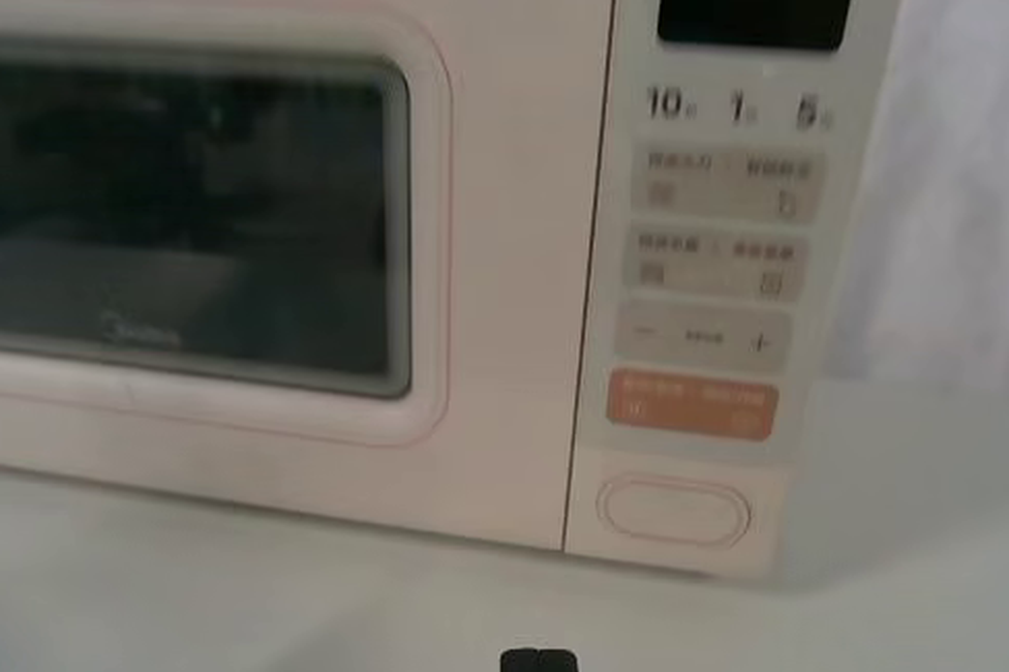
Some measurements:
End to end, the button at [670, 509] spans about 2.3 inches.
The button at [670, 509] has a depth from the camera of 12.2 inches.
